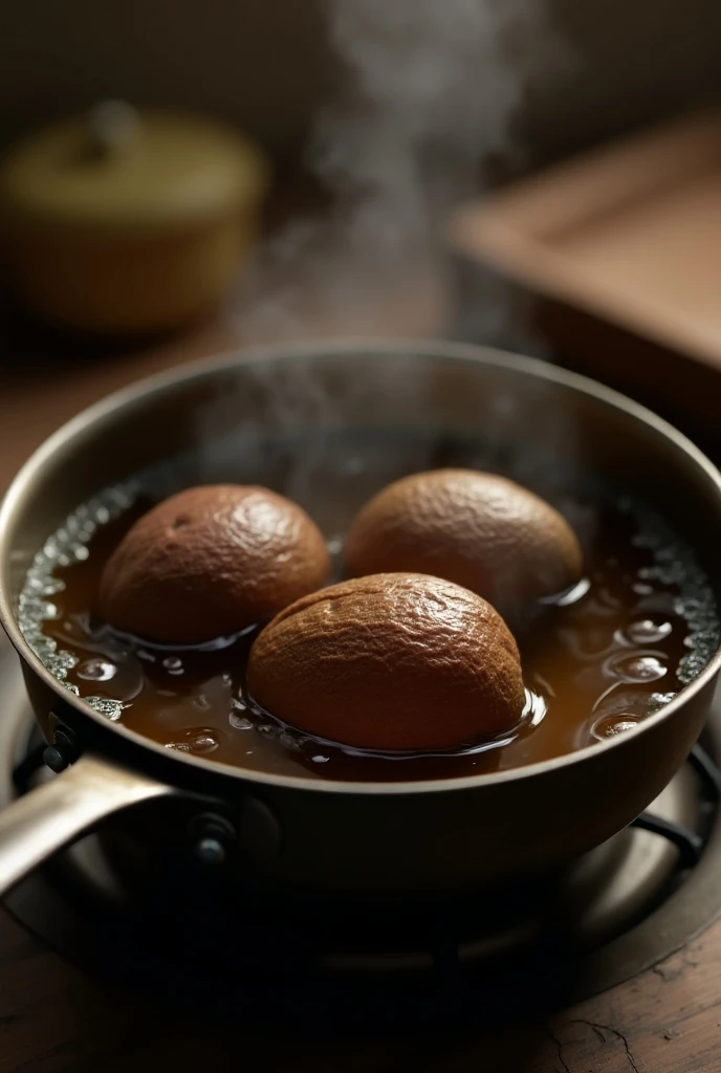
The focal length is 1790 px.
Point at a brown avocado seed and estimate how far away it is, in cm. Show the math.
Location: (390, 664)
Edge pixels: (250, 658), (521, 671)
Span in the image = √((521 - 250)² + (671 - 658)²) = 271 px
Actual span ≈ 5.4 cm
Distance from the camera = focal length × actual span / span in the image = 1790 × 5.4 / 271 = 35.7 cm
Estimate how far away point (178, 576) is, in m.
0.387
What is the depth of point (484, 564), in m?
0.395
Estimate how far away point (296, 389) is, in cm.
46.2
